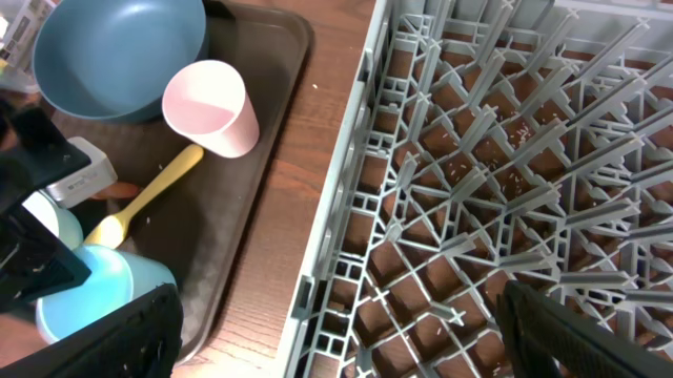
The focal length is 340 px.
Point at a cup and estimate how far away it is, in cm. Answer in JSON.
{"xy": [206, 106], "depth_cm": 33.7}
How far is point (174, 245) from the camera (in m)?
0.36
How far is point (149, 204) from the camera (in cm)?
37.0
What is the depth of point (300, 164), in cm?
36.9
